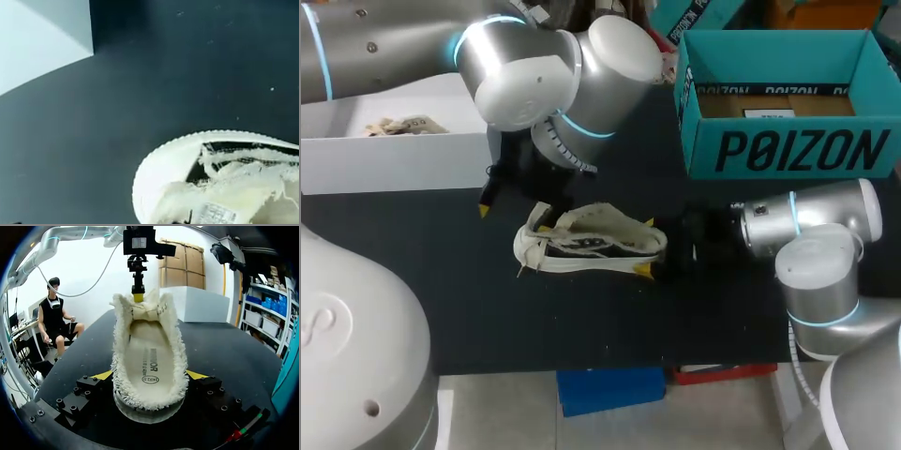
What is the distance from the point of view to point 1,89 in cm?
25.6

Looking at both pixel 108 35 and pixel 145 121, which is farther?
pixel 108 35

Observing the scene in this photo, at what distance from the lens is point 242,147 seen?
0.439ft

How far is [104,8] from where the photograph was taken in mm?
249

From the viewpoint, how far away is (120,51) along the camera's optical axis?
0.750ft

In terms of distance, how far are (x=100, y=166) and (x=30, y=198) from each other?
123mm

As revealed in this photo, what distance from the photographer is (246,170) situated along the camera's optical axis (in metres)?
0.109

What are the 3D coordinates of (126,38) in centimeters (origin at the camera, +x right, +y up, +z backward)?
(-2.3, 8.9, -23.0)

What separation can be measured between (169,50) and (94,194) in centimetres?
17.9

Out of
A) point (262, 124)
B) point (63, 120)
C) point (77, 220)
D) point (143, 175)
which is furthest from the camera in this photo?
point (63, 120)

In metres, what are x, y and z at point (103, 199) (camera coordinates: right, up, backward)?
(-0.047, -0.094, -0.197)

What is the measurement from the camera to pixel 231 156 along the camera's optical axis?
0.419 feet

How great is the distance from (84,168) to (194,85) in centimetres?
14.9

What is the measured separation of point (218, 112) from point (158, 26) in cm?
11.8

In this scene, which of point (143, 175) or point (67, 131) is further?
point (67, 131)

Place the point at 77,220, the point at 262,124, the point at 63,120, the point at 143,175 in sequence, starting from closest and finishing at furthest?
the point at 143,175, the point at 262,124, the point at 77,220, the point at 63,120

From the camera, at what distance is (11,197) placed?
0.229 meters

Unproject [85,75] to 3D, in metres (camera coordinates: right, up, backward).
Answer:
(-0.074, 0.046, -0.233)

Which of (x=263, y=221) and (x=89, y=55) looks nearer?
(x=263, y=221)

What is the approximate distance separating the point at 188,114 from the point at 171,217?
0.108m

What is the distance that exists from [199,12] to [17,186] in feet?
1.114

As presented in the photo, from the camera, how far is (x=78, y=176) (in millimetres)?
209

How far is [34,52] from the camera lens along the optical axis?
7.74 inches
